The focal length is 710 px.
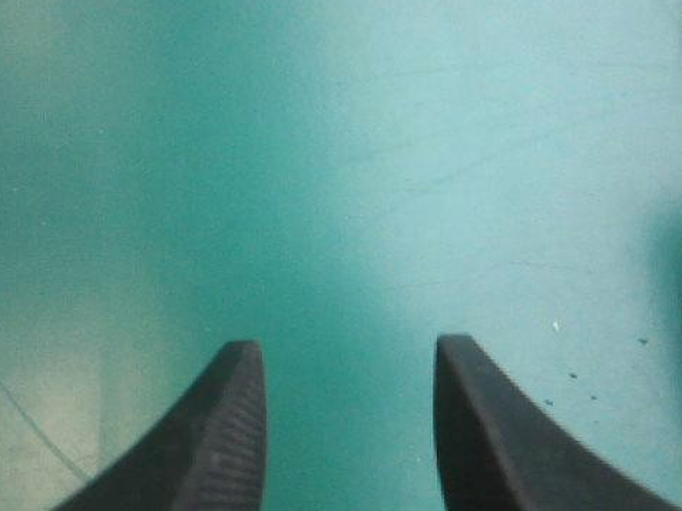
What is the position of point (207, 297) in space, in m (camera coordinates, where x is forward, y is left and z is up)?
(0.267, 0.050, -0.015)

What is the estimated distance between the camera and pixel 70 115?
27.3 cm

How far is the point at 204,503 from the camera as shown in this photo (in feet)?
0.26

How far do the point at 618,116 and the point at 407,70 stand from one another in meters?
0.08

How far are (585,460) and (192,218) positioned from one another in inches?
8.23

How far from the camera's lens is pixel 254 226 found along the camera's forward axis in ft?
0.88

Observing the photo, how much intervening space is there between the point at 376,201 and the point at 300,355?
64 millimetres

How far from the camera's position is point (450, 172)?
26.9 centimetres

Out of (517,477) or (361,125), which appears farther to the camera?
(361,125)

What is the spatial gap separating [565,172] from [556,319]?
0.183ft

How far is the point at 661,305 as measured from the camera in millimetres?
265

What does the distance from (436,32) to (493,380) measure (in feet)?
0.67

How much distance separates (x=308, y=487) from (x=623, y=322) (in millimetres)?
129

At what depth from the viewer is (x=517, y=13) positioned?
10.79 inches

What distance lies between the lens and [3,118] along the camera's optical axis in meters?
0.27

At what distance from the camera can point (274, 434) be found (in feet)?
0.86

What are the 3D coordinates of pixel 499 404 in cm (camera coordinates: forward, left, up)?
(9.3, -2.0, -1.9)

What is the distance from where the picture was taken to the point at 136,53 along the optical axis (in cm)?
27.5

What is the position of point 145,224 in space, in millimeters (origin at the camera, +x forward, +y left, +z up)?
(269, 74, 12)

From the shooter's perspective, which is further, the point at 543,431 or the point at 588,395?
the point at 588,395

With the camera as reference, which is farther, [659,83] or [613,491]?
[659,83]
